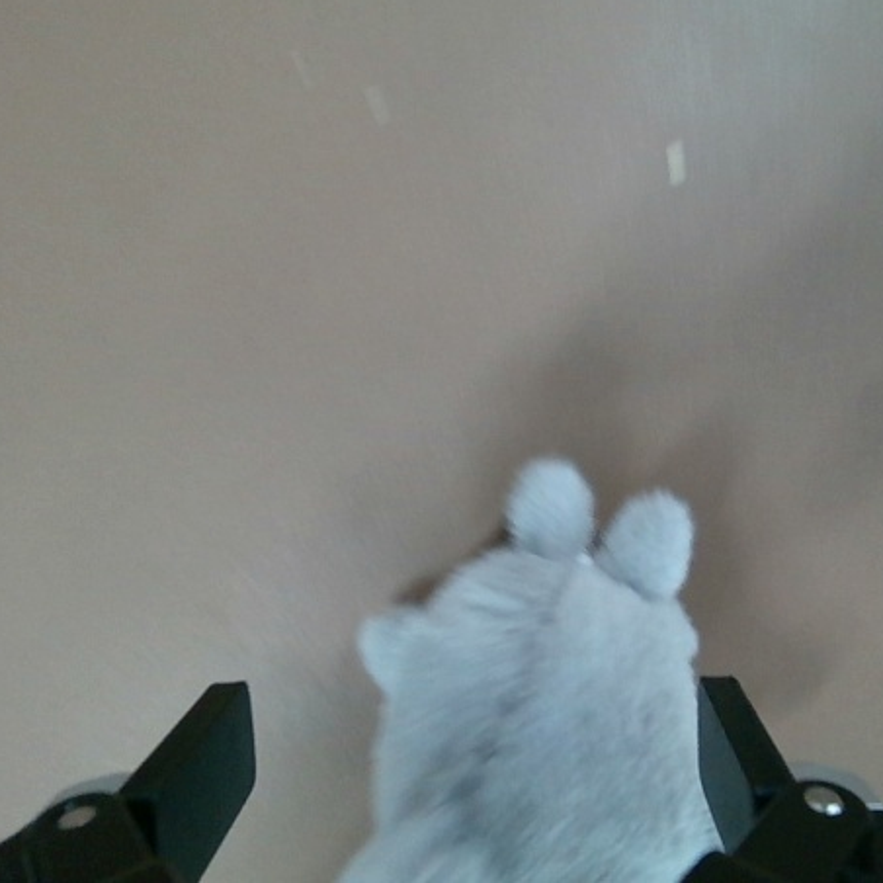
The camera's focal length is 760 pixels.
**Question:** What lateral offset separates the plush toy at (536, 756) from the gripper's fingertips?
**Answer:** 1.3 centimetres right

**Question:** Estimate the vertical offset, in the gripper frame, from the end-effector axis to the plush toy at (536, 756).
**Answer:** 2.3 centimetres down

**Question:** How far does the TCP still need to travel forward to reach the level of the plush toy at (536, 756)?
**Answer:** Approx. 1.3 centimetres

